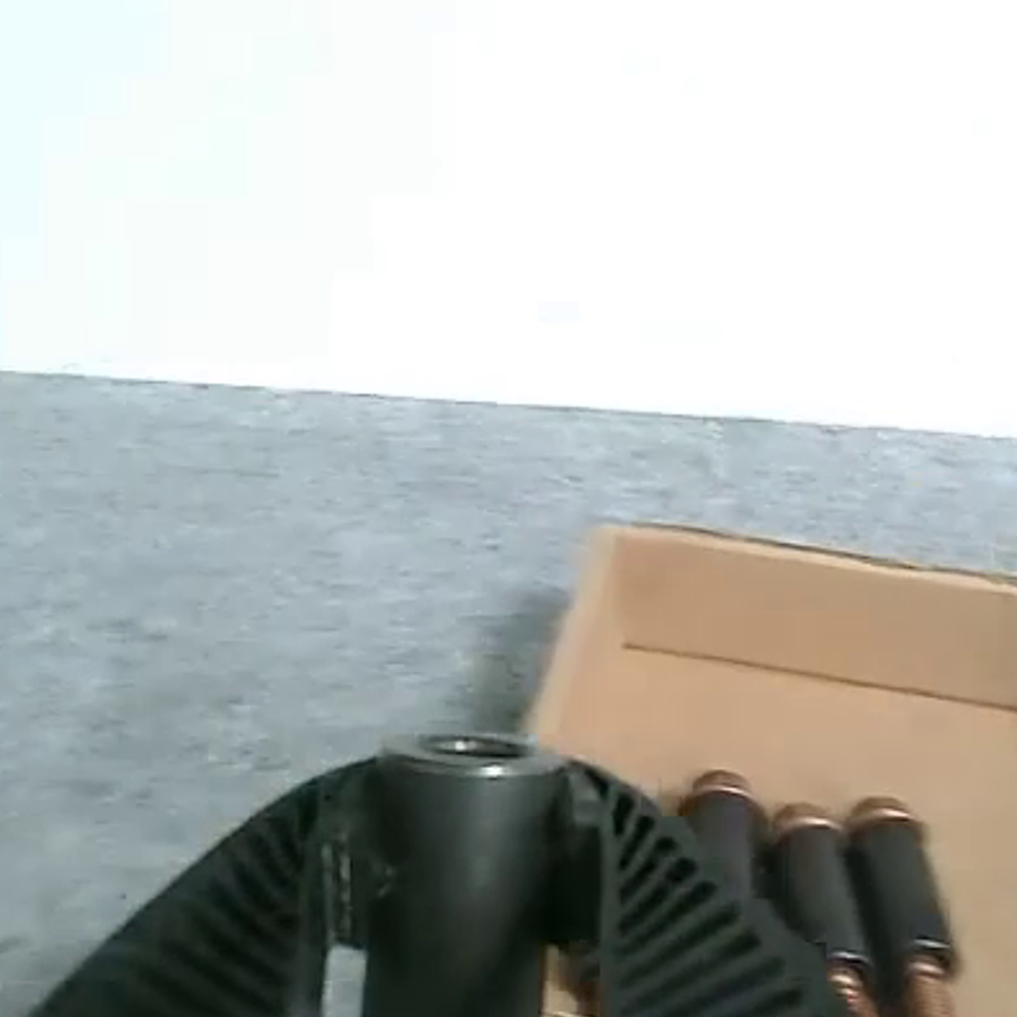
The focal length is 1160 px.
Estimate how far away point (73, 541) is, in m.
0.368
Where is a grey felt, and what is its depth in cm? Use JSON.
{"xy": [14, 632], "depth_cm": 33.0}
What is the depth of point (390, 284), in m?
0.439
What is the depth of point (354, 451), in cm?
42.4
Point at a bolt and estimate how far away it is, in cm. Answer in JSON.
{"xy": [894, 876], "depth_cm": 25.2}
